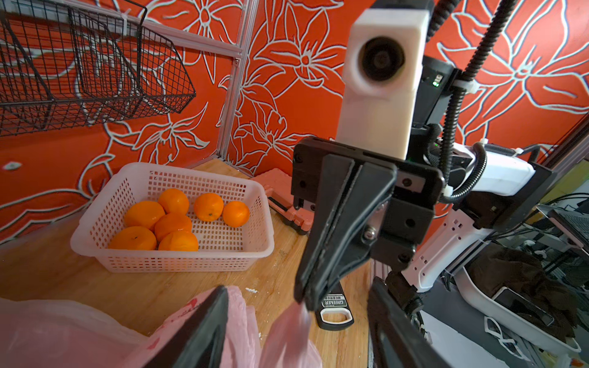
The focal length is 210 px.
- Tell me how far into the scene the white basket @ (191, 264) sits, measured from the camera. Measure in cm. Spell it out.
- forty-three centimetres
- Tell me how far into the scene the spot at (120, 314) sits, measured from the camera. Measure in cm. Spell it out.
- thirty-six centimetres
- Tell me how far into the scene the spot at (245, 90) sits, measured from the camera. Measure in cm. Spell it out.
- eighty-three centimetres
